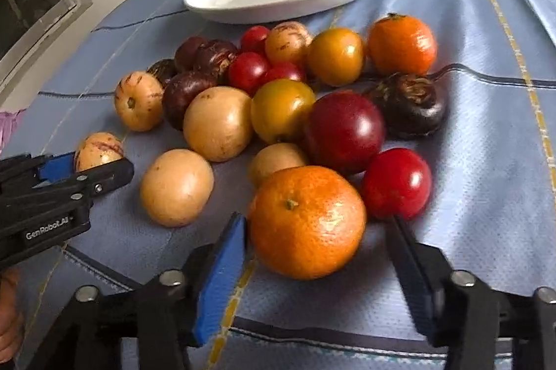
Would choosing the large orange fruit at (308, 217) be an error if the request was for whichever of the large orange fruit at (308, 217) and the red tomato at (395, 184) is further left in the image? no
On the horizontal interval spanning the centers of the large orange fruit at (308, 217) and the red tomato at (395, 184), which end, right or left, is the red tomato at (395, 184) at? right
